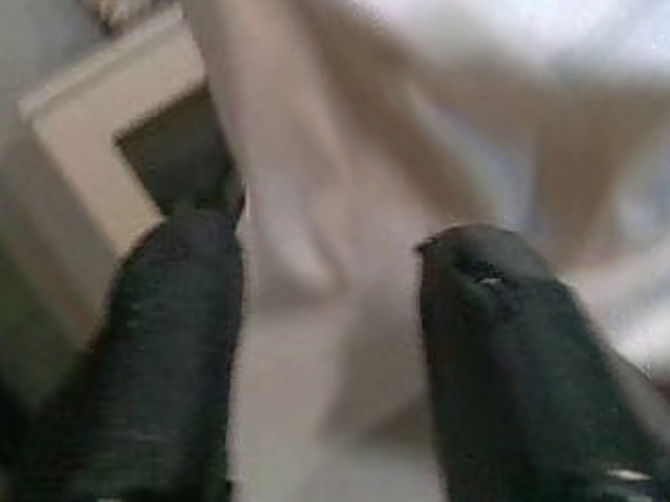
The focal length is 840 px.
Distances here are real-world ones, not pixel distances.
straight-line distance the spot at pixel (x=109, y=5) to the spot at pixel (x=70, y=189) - 37.9 centimeters.
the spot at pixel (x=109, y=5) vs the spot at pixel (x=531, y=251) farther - The spot at pixel (x=109, y=5).
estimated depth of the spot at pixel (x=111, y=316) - 7.6 centimeters.
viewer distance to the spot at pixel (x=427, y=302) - 9.5 centimeters.
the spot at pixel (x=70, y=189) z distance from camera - 94.4 centimeters.
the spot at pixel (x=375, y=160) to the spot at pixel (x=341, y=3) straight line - 3.9 centimeters.
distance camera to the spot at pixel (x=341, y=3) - 17.7 centimeters.
